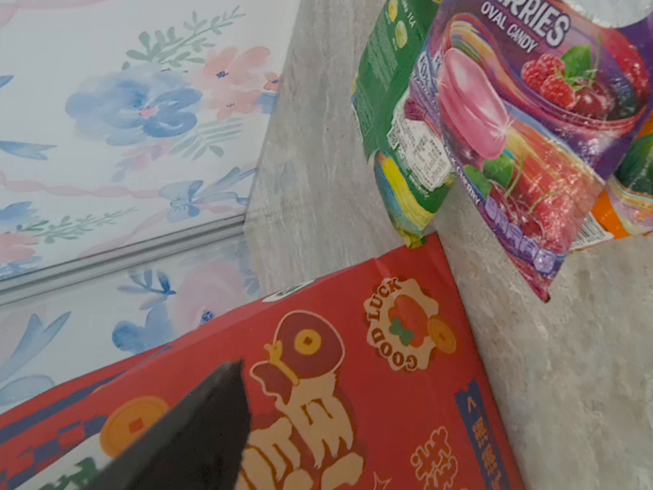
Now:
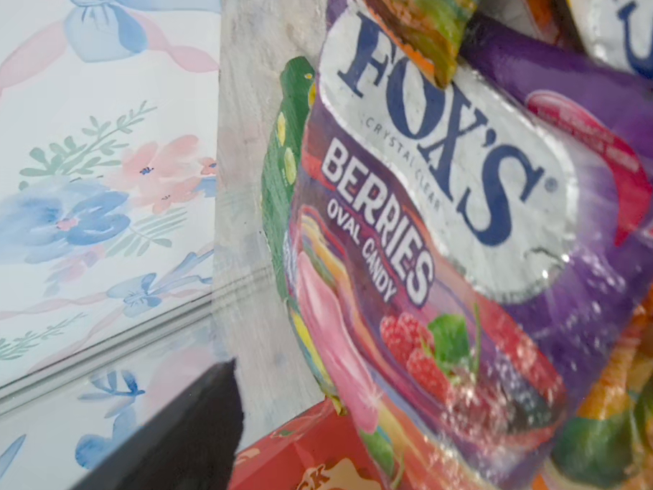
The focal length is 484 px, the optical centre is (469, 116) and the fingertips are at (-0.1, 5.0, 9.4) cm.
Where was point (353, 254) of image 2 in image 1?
[499, 36]
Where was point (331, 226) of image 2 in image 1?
[483, 20]
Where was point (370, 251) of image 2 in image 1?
[513, 30]
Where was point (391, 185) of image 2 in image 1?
out of view
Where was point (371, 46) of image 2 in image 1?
out of view
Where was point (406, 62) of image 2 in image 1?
out of view
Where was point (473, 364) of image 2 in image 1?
[592, 74]
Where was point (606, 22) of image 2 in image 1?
out of view
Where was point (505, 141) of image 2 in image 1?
out of view
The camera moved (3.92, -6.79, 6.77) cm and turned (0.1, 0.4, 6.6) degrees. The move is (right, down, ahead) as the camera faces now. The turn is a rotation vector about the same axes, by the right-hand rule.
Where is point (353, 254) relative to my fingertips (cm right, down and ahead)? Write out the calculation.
Same point in image 1: (499, 36)
Lens distortion: small
Without the rotation = (499, 36) rotated by (-0.1, -0.4, -6.6) degrees = (486, 34)
Parallax in y = 34 - 254 = -220 px
Pixels from centre = 34 - 116 = -82 px
Depth = (focal length * move down - pixels from centre * move ahead) / parallax = (484 * (-6.79) - (-82) * 6.77) / (-220) = (-3286.36 - (-555.14)) / (-220) = -2731.22 / (-220) = 12.4 cm
Right of the camera ~ -3.0 cm
Down from the camera ~ 3.3 cm
From the fingertips = (right, down, depth) - fingertips = (-3.0, 3.3, 12.4) - (-0.1, 5.0, 9.4) = (-2.9, -1.7, 3.0) cm
Would the fingertips close on that exact spot? no
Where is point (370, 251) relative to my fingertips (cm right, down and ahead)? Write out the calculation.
Same point in image 1: (513, 30)
Lens distortion: small
Without the rotation = (513, 30) rotated by (-0.1, -0.4, -6.6) degrees = (499, 27)
Parallax in y = 27 - 251 = -224 px
Pixels from centre = 27 - 116 = -89 px
Depth = (focal length * move down - pixels from centre * move ahead) / parallax = (484 * (-6.79) - (-89) * 6.77) / (-224) = (-3286.36 - (-602.53)) / (-224) = -2683.83 / (-224) = 12.0 cm
Right of the camera ~ -2.5 cm
Down from the camera ~ 3.1 cm
From the fingertips = (right, down, depth) - fingertips = (-2.5, 3.1, 12.0) - (-0.1, 5.0, 9.4) = (-2.4, -1.9, 2.6) cm
Would the fingertips close on that exact spot? no
